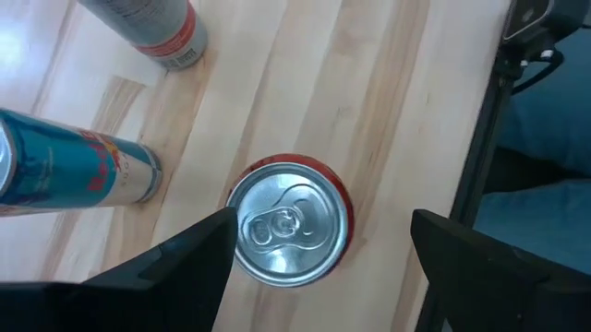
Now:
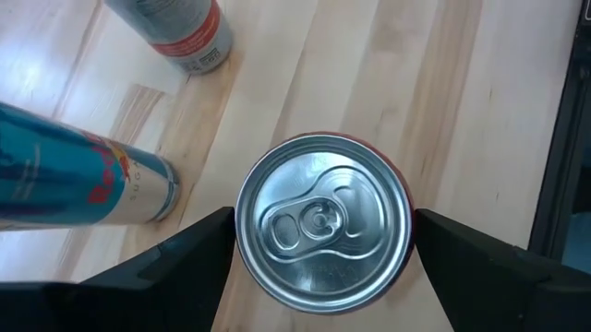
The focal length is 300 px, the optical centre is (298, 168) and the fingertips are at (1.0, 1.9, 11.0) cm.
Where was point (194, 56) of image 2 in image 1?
[172, 56]
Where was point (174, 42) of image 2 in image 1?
[153, 46]
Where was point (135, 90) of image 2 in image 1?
[116, 82]
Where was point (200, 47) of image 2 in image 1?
[178, 49]
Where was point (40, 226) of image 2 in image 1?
[49, 211]
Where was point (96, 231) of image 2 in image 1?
[85, 213]
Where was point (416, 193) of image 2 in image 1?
[362, 182]
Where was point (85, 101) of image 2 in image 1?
[68, 90]
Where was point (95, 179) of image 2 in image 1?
[93, 171]
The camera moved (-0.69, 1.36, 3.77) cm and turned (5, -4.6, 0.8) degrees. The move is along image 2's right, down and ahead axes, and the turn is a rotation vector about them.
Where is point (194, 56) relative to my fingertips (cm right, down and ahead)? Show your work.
Same point in image 1: (172, 56)
Lens distortion: small
Without the rotation = (172, 56) rotated by (-5, 4.6, -0.8) degrees = (201, 89)
Disparity in y = 89 − 56 = 33 px
Pixels from centre = 89 − 168 = -79 px
Depth = (focal length × move down − pixels from centre × move ahead) ÷ disparity = (300 × 1.36 − (-79) × 3.77) ÷ 33 = (408 − (-297.83)) ÷ 33 = 705.83 ÷ 33 = 21.4 cm
Right of the camera = (x − centre x) × depth ÷ focal length = (194 − 298) × 21.4 ÷ 300 = -7.4 cm
Down from the camera = (y − centre y) × depth ÷ focal length = (56 − 168) × 21.4 ÷ 300 = -8.0 cm
From the fingertips = (right, down, depth) − fingertips = (-7.4, -8.0, 21.4) − (1.0, 1.9, 11.0) = (-8.4, -9.9, 10.4) cm
Between the fingers? no
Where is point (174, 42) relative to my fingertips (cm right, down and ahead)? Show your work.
Same point in image 1: (153, 46)
Lens distortion: small
Without the rotation = (153, 46) rotated by (-5, 4.6, -0.8) degrees = (184, 81)
Disparity in y = 81 − 42 = 39 px
Pixels from centre = 81 − 168 = -87 px
Depth = (focal length × move down − pixels from centre × move ahead) ÷ disparity = (300 × 1.36 − (-87) × 3.77) ÷ 39 = (408 − (-327.99)) ÷ 39 = 735.99 ÷ 39 = 18.9 cm
Right of the camera = (x − centre x) × depth ÷ focal length = (174 − 298) × 18.9 ÷ 300 = -7.8 cm
Down from the camera = (y − centre y) × depth ÷ focal length = (42 − 168) × 18.9 ÷ 300 = -7.9 cm
From the fingertips = (right, down, depth) − fingertips = (-7.8, -7.9, 18.9) − (1.0, 1.9, 11.0) = (-8.8, -9.8, 7.9) cm
Between the fingers? no
